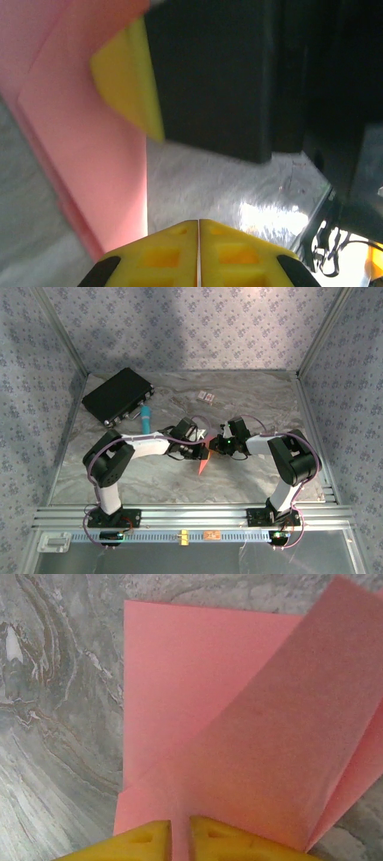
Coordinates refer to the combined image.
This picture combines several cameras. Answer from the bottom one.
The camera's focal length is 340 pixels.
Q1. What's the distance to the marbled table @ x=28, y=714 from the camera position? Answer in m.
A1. 0.170 m or so.

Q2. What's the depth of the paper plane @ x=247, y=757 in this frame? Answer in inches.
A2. That's 3.1 in.

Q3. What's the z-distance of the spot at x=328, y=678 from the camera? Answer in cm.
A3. The depth is 6.3 cm.

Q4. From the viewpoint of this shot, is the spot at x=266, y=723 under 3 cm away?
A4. no

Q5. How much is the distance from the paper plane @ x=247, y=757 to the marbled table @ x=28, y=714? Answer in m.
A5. Best guess: 0.132 m.

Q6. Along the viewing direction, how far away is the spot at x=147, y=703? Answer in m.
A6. Around 0.101 m.

